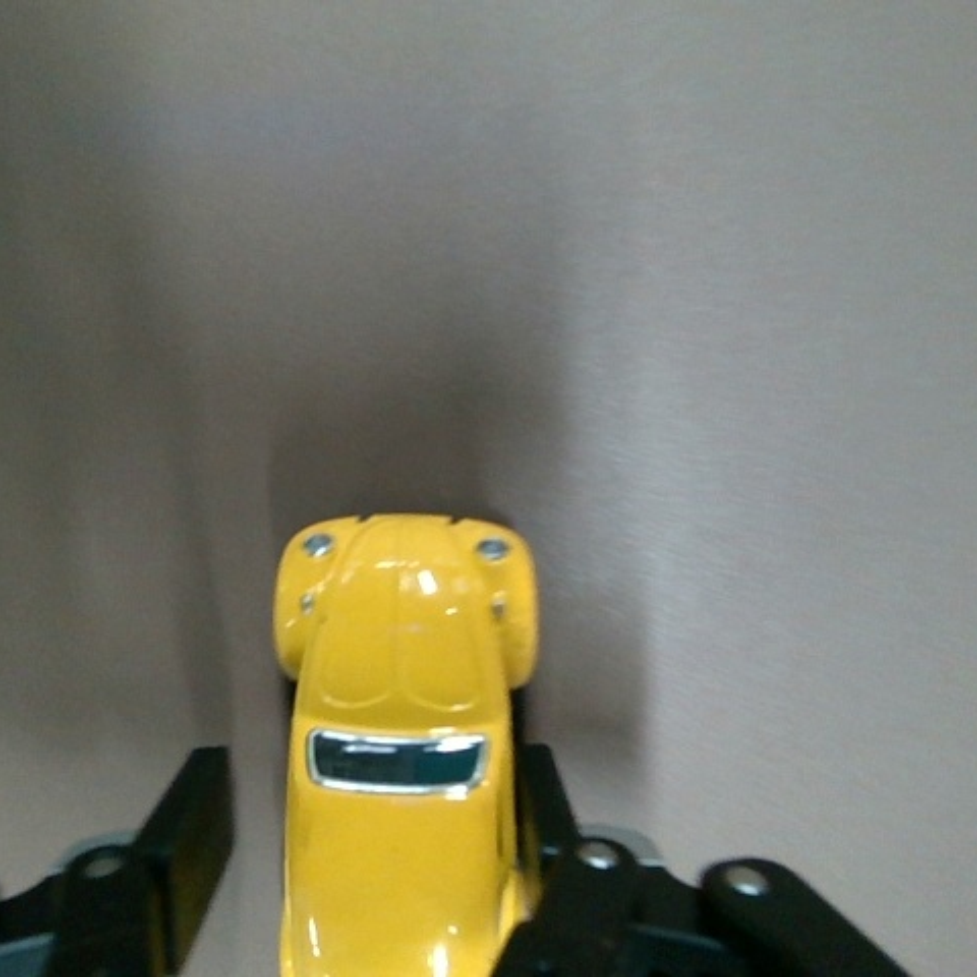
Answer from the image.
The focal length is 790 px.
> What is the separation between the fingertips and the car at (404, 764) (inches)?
approx. 1.9 in
